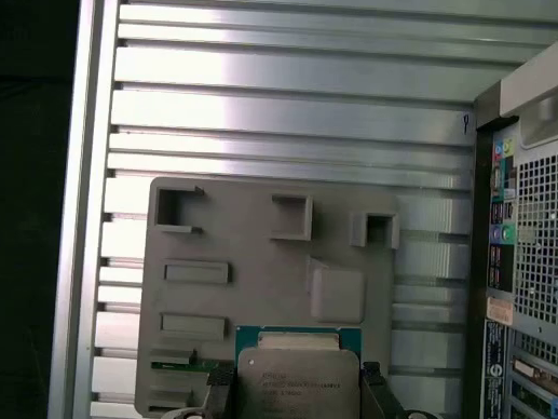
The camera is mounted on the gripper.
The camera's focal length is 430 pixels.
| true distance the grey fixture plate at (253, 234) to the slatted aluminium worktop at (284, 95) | 129 mm |
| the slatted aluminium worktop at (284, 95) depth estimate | 389 mm |
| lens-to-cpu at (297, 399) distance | 147 mm |
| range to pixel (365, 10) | 394 mm |
